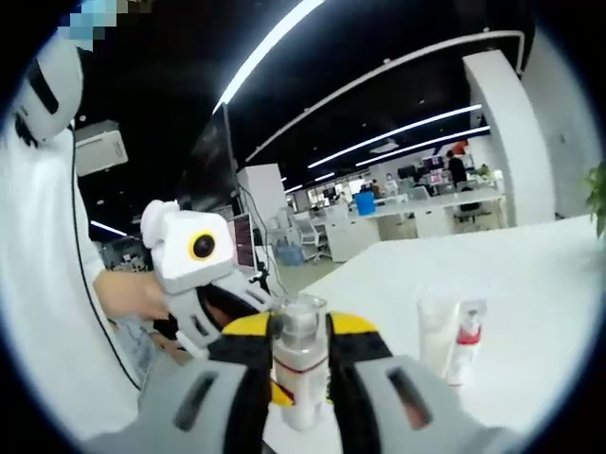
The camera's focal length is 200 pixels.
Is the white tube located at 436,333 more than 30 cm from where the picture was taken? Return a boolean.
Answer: false
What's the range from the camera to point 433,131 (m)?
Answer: around 4.348 m
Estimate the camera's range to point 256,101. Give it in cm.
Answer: around 245.4 cm
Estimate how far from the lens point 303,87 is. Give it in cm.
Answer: around 229.9 cm
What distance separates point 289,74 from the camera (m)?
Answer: around 1.966 m
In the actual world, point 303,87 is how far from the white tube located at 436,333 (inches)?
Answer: around 117.2 in
